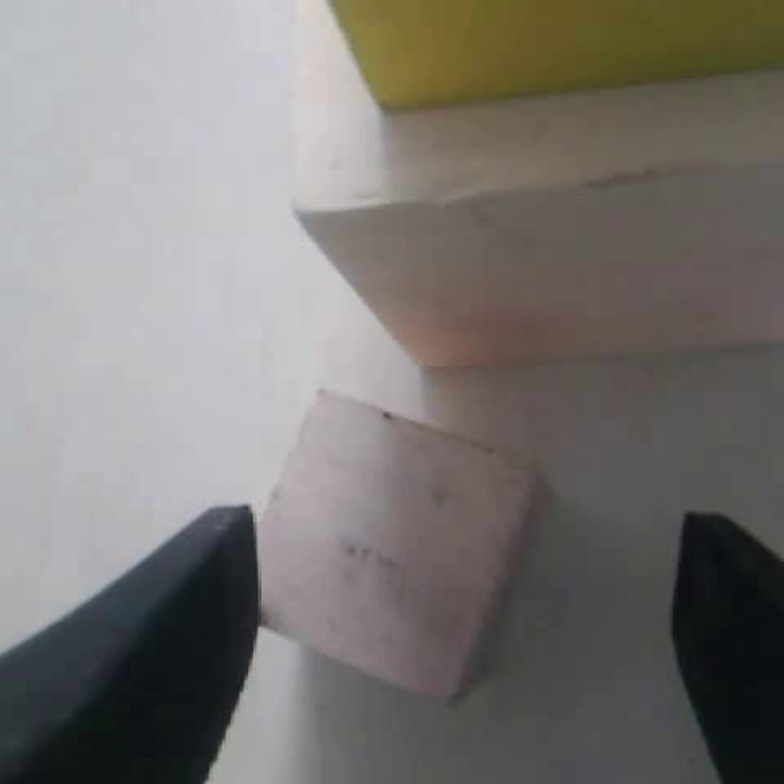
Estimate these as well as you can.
Calling sorted(objects, key=lambda o: o.y) on pixel coordinates with y pointing down, which is first, the medium pale bare-wood cube at (392, 526) or the large cube at (708, 211)? -> the large cube
If I stand where the camera is, which way do I move my hand to go from the large cube at (708, 211) to the medium pale bare-wood cube at (392, 526), left or right? -> left
To start with the rightmost of the two items in the image, which should the arm pick up, the large cube at (708, 211) or the medium pale bare-wood cube at (392, 526)? -> the large cube
